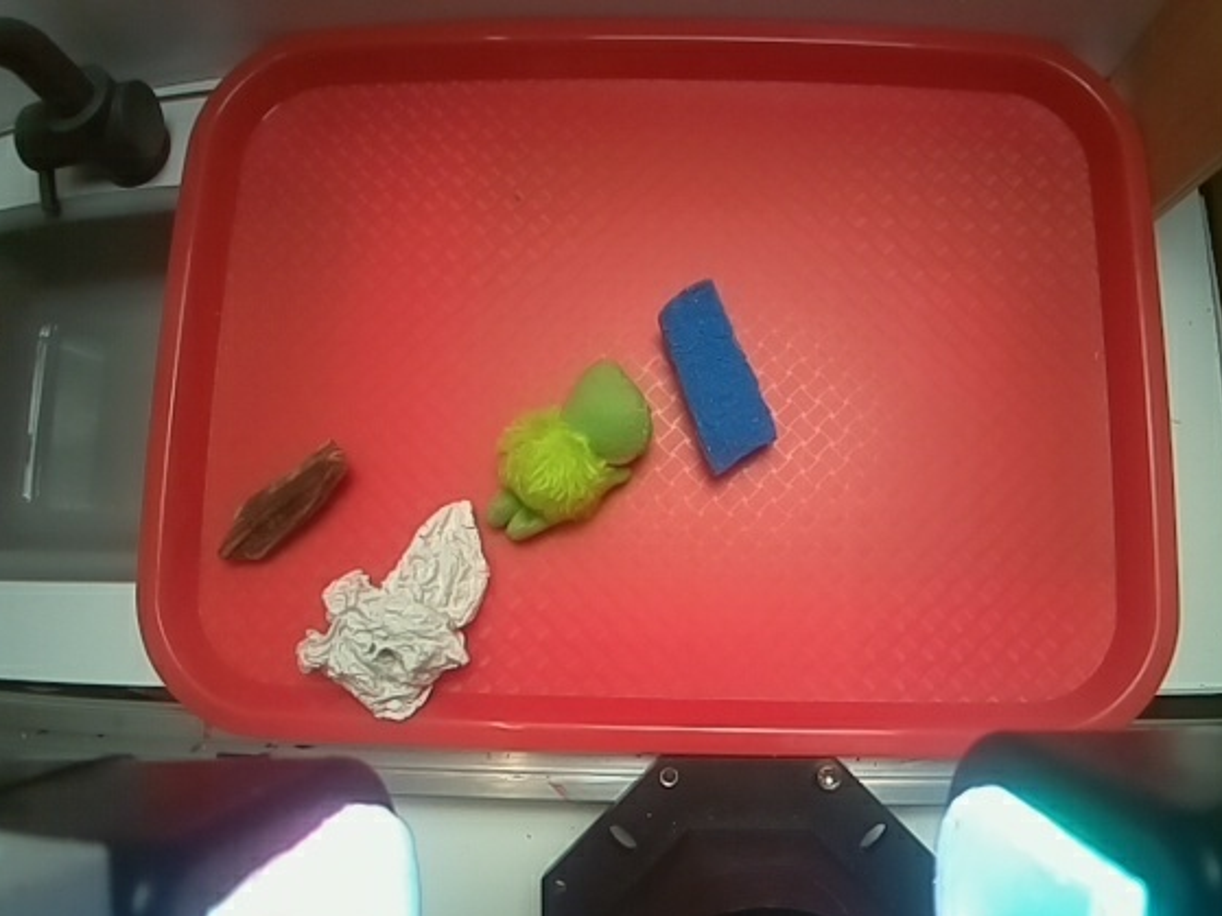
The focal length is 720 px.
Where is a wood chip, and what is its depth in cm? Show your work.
Position in the image: (287, 501)
Endpoints: (267, 488), (301, 528)
Apparent size = sqrt((301 - 267)**2 + (528 - 488)**2) = 52 px
Real size ~ 2.3 cm
Depth = focal length * real size / apparent size = 720 * 2.3 / 52 = 31.8 cm
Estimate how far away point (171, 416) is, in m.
0.314
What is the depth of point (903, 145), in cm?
33.7
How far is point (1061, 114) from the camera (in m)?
0.334
